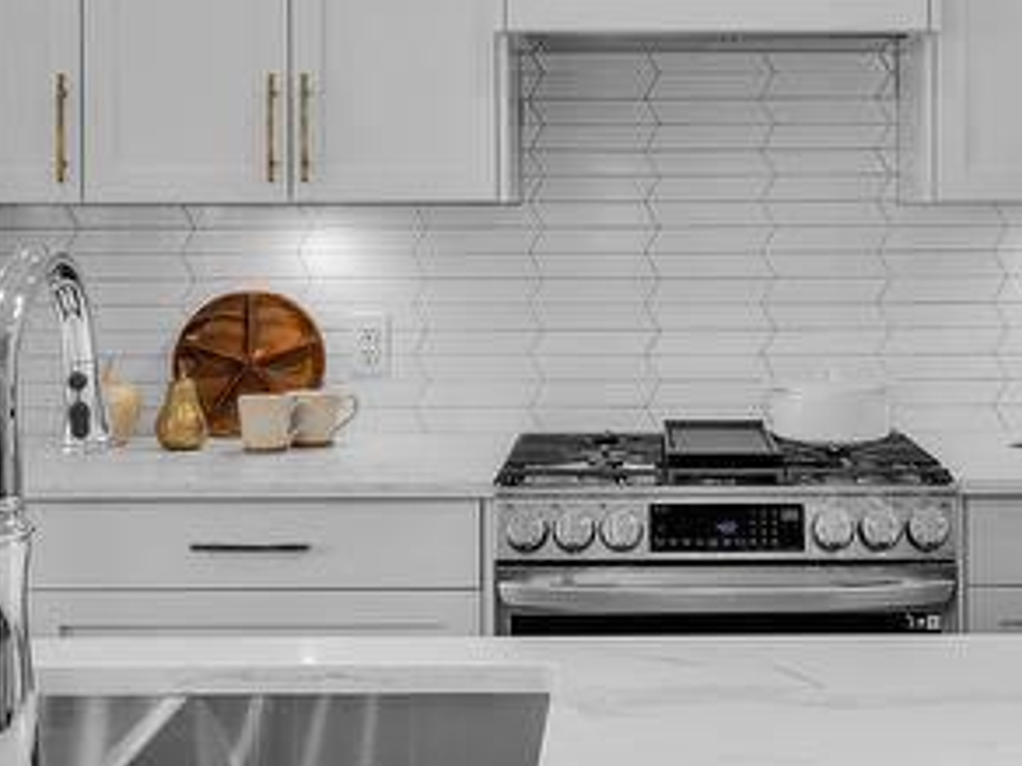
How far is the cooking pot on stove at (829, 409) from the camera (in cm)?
308.2
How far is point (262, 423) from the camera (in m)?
3.207
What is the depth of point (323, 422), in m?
3.305
